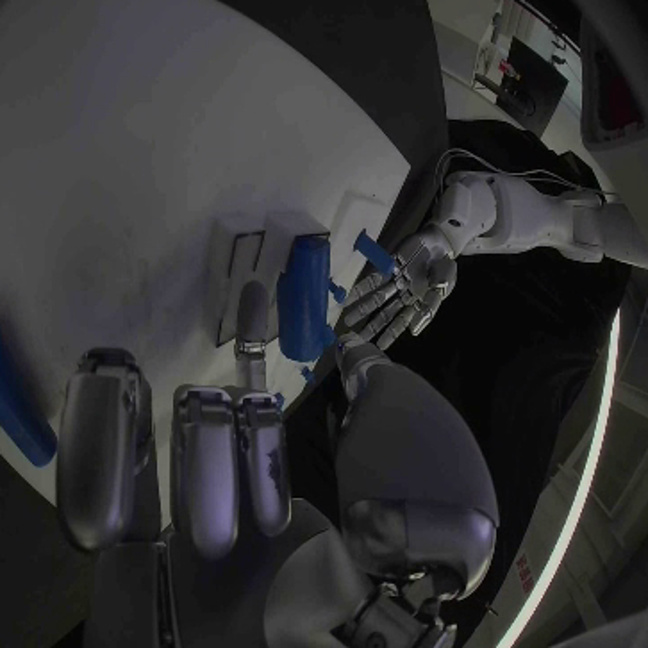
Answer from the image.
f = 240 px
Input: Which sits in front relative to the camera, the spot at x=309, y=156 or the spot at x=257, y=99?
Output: spot at x=257, y=99
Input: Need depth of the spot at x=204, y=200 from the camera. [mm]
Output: 83
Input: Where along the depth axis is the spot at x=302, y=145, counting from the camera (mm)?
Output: 114
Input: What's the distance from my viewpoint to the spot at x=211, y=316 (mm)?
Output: 115
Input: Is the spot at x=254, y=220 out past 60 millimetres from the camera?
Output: yes
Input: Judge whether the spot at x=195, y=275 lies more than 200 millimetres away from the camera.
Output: no
